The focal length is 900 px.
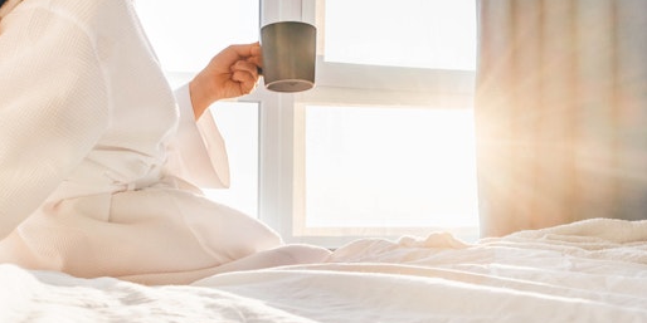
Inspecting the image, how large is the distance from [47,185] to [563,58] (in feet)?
7.16

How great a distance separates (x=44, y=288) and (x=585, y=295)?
1.53ft

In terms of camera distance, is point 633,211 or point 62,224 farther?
point 633,211

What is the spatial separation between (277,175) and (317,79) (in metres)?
0.34

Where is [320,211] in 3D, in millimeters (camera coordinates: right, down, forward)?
(-17, 152, 2830)

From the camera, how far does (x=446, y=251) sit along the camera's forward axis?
46.0 inches

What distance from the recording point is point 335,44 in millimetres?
2833

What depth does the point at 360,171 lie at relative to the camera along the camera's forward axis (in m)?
2.88

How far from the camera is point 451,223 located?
9.77ft

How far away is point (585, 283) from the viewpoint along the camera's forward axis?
924 mm

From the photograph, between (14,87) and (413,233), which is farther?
(413,233)

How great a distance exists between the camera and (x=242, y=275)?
99 cm

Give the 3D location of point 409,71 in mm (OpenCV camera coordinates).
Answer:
(262, -286, 2882)

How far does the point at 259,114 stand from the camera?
2.74m

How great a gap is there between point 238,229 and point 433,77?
1.72m

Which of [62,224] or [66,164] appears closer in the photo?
[66,164]

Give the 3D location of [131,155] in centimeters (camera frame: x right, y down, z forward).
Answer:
(-26, -1, 122)

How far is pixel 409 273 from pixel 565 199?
198 cm

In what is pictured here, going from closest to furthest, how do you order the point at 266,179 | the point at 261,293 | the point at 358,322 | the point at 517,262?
the point at 358,322 < the point at 261,293 < the point at 517,262 < the point at 266,179

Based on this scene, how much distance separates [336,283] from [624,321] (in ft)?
0.94

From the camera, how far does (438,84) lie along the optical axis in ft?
9.57

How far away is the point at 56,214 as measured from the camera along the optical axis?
121 cm

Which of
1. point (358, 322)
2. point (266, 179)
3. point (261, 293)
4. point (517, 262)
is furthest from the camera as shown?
point (266, 179)
